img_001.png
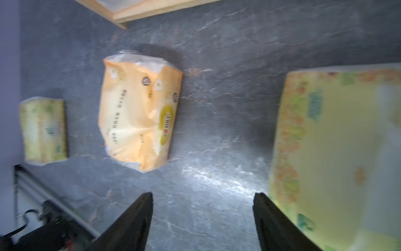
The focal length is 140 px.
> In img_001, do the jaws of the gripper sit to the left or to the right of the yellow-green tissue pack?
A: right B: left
A
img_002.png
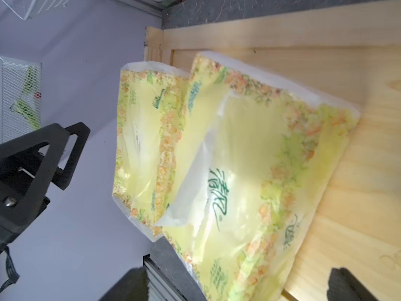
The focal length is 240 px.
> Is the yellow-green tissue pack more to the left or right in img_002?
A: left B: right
B
